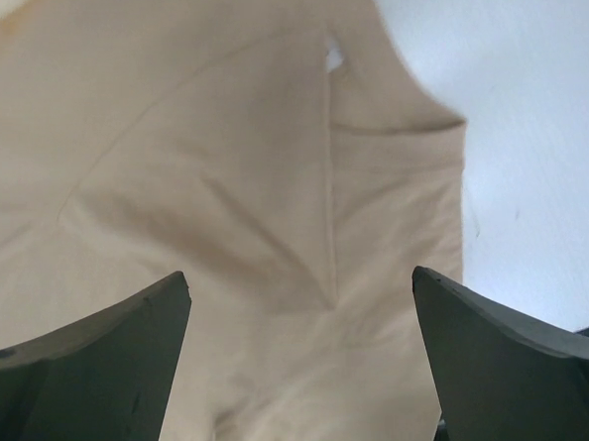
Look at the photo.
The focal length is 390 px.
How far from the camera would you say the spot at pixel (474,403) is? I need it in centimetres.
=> 9.4
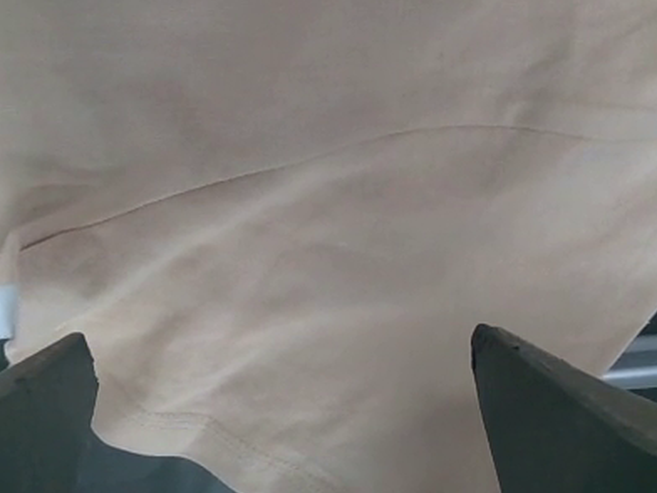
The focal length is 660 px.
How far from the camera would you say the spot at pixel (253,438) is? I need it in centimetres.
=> 24.0
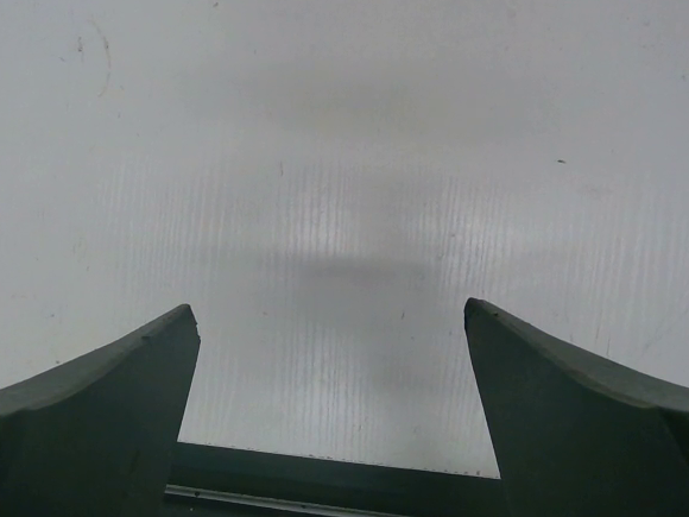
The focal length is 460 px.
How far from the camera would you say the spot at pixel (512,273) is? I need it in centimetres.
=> 25.4
